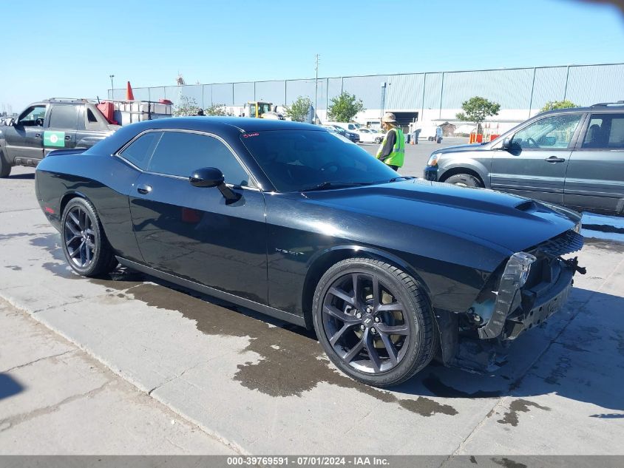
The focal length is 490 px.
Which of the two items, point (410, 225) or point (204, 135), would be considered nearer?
point (410, 225)

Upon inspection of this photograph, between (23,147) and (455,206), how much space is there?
11.4 m

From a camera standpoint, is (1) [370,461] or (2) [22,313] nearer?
(1) [370,461]

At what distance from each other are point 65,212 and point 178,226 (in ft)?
5.73

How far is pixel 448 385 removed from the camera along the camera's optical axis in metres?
2.88

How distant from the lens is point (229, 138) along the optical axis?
11.6 feet

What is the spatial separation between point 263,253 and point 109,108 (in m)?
10.1

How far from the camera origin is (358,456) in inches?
87.3

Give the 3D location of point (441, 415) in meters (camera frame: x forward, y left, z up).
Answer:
(2.57, -0.68, -0.96)

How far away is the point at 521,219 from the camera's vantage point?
2.94 metres

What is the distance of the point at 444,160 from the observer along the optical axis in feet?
25.6

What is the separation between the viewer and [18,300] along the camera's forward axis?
3957 mm

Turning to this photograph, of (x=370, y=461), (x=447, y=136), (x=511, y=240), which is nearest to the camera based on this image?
(x=370, y=461)

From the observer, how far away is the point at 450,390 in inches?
111

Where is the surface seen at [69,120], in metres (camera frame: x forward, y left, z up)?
(10.81, 5.39, 2.51)

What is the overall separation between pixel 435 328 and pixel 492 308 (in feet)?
1.04

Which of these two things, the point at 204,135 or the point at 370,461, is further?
the point at 204,135

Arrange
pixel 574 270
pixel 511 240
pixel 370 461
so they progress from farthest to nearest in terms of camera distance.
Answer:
1. pixel 574 270
2. pixel 511 240
3. pixel 370 461

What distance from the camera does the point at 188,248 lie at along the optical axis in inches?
141

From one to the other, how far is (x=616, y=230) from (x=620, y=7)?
7.66 metres

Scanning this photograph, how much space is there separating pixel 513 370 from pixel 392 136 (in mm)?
4190

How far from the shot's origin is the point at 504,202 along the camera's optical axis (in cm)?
326

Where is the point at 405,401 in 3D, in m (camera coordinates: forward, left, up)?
(2.70, -0.52, -0.93)
